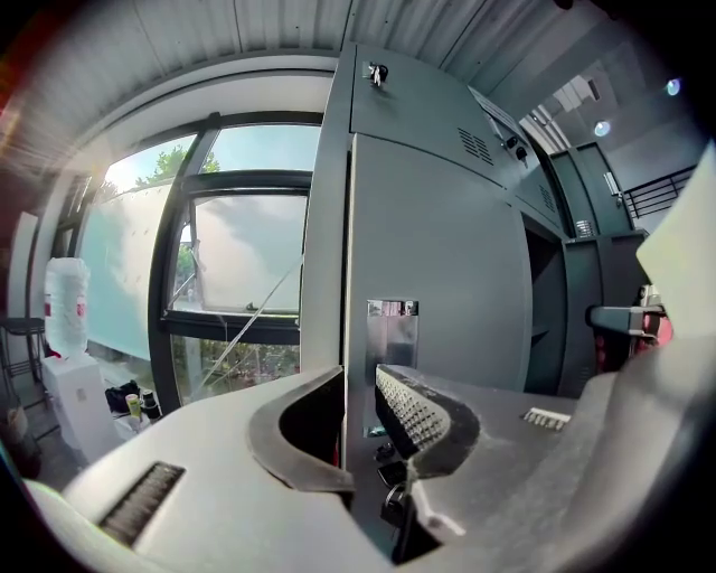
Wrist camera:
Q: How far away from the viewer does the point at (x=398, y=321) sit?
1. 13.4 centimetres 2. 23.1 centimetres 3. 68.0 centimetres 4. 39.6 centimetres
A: 1. 13.4 centimetres
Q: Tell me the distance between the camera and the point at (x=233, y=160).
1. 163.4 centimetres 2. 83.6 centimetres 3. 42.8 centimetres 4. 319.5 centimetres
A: 2. 83.6 centimetres
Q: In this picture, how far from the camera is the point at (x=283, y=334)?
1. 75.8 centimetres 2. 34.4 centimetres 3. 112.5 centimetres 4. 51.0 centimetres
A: 1. 75.8 centimetres
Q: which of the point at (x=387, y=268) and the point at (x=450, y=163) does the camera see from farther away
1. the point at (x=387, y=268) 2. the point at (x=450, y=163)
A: 2. the point at (x=450, y=163)
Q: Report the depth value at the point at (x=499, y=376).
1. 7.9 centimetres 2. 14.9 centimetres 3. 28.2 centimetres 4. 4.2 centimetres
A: 2. 14.9 centimetres
